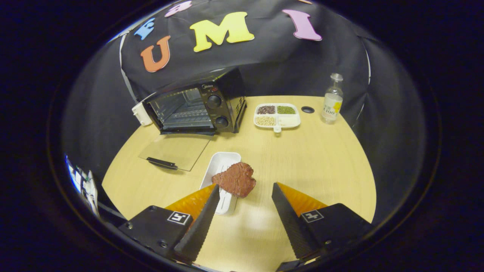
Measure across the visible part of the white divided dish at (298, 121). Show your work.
Real span ≈ 16.2 cm
Opposite edges: (253, 118), (300, 118)
Span in pixels = 300 − 253 = 47 px
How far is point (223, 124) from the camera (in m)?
0.326
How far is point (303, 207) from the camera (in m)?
0.079
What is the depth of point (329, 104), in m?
0.293
